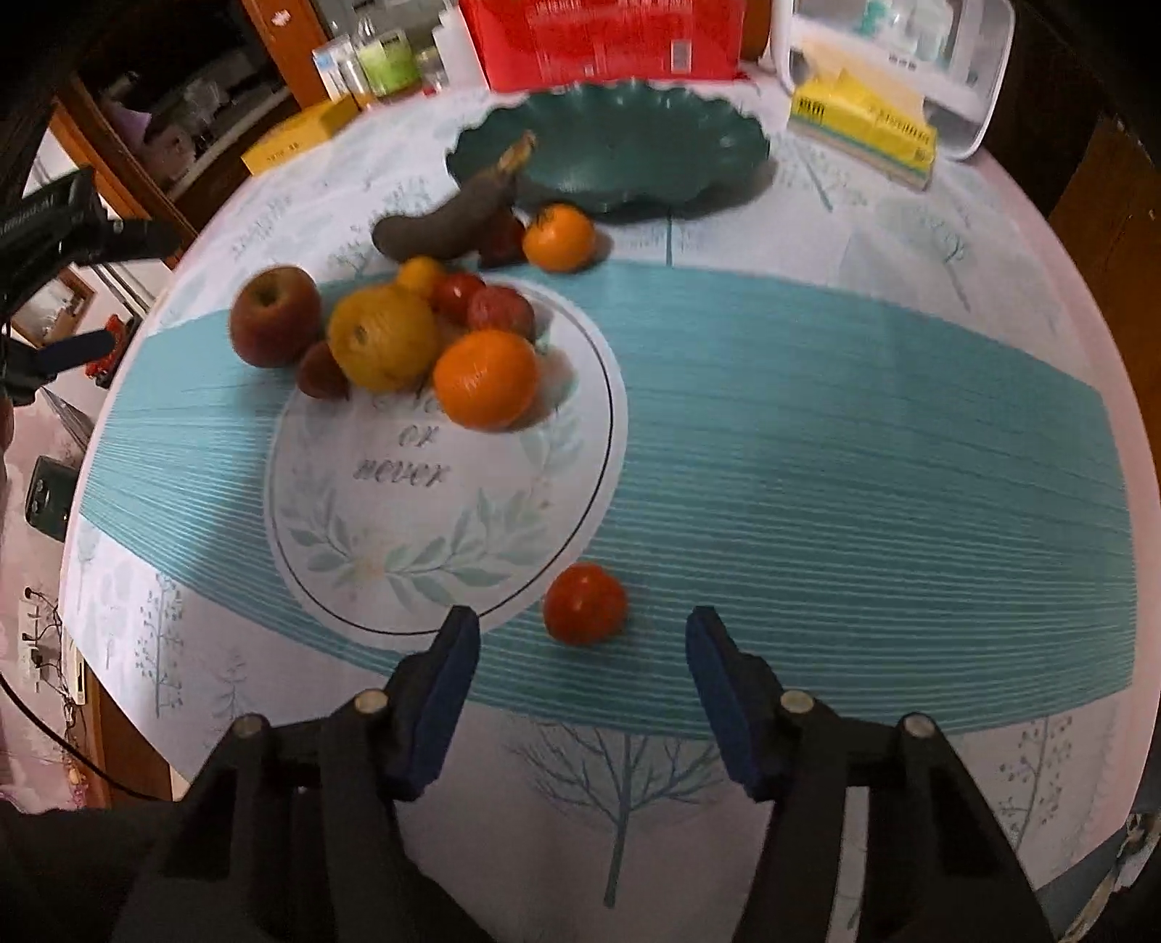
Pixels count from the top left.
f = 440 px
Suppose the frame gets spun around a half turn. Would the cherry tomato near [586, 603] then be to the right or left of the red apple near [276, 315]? Left.
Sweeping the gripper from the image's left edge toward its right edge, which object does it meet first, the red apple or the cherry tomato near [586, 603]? The red apple.
